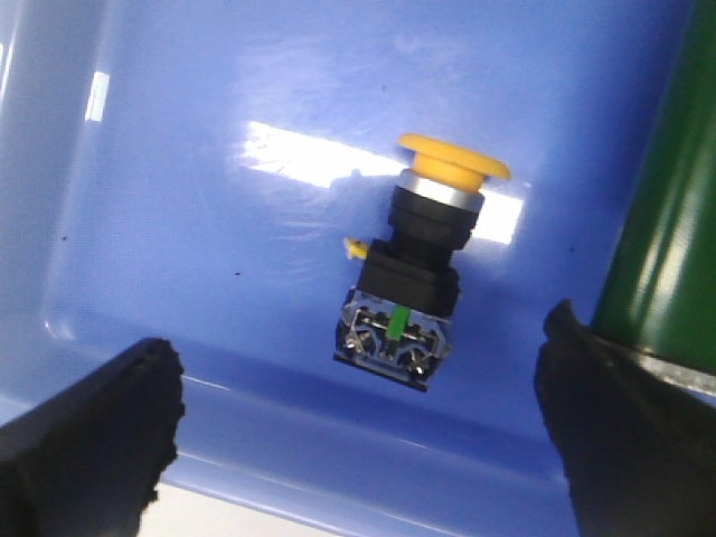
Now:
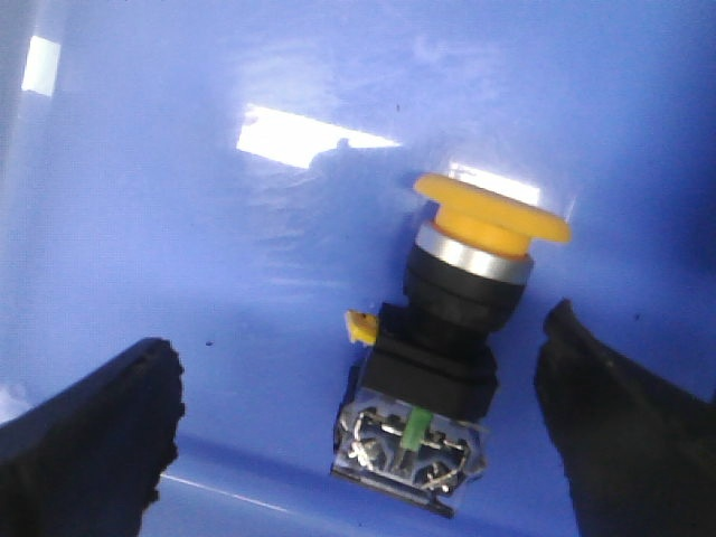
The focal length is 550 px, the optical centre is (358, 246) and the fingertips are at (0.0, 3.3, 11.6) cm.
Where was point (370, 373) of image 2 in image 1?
[363, 279]
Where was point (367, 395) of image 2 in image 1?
[361, 296]
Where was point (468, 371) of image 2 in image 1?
[437, 278]
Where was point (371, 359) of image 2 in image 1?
[364, 269]
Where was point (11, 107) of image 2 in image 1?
[74, 137]
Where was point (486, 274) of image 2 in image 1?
[449, 203]
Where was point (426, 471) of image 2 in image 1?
[406, 356]
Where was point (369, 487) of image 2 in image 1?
[363, 369]
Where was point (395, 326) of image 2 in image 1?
[382, 248]
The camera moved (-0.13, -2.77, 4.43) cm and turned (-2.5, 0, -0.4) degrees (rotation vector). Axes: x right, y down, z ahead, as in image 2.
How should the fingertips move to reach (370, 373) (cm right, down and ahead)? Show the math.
Same point in image 1: (363, 279)
Lens distortion: small
Without the rotation = (363, 279) rotated by (2.5, 0, 0.4) degrees = (363, 255)
Parallax in y = 255 - 373 = -118 px
Pixels from centre = 255 - 246 = 9 px
Depth = (focal length * move down - pixels from centre * move ahead) / parallax = (550 * (-2.77) - 9 * 4.43) / (-118) = (-1523.5 - 39.87) / (-118) = -1563.37 / (-118) = 13.2 cm
Right of the camera = (x - centre x) * depth / focal length = (370 - 358) * 13.2 / 550 = 0.3 cm
Down from the camera = (y - centre y) * depth / focal length = (373 - 246) * 13.2 / 550 = 3.0 cm
Offset = (right, down, depth) - fingertips = (0.3, 3.0, 13.2) - (0.0, 3.3, 11.6) = (0.3, -0.3, 1.6) cm
If I closed now, would that point be between the fingertips? no
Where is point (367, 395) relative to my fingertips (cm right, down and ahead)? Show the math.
Same point in image 1: (361, 296)
Lens distortion: small
Without the rotation = (361, 296) rotated by (2.5, 0, 0.4) degrees = (361, 272)
Parallax in y = 272 - 395 = -123 px
Pixels from centre = 272 - 246 = 26 px
Depth = (focal length * move down - pixels from centre * move ahead) / parallax = (550 * (-2.77) - 26 * 4.43) / (-123) = (-1523.5 - 115.18) / (-123) = -1638.68 / (-123) = 13.3 cm
Right of the camera = (x - centre x) * depth / focal length = (367 - 358) * 13.3 / 550 = 0.2 cm
Down from the camera = (y - centre y) * depth / focal length = (395 - 246) * 13.3 / 550 = 3.6 cm
Offset = (right, down, depth) - fingertips = (0.2, 3.6, 13.3) - (0.0, 3.3, 11.6) = (0.2, 0.3, 1.7) cm
If I closed now, would that point be between the fingertips? maybe
